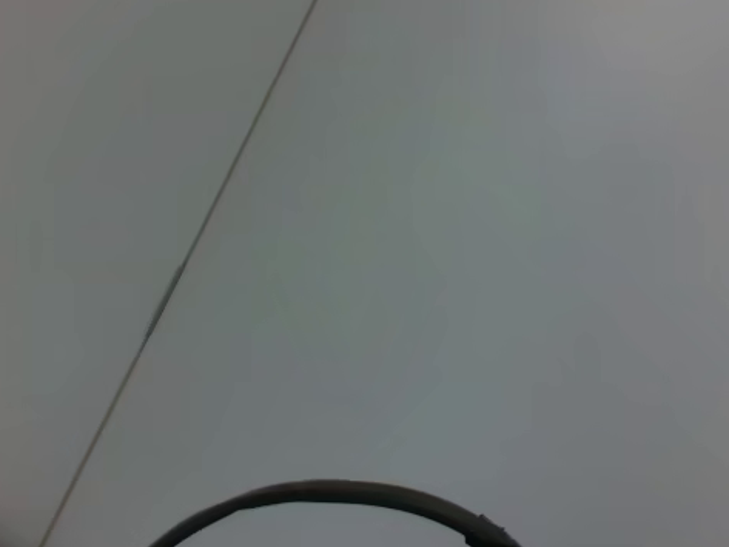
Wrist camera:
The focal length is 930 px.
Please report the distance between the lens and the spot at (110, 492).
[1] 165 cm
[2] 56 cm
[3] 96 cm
[2]
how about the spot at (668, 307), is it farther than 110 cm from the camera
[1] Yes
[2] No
[2]
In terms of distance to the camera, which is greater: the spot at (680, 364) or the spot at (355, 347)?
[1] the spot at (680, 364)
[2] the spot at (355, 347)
[2]
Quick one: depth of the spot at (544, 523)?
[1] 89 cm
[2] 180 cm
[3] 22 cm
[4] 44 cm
[4]
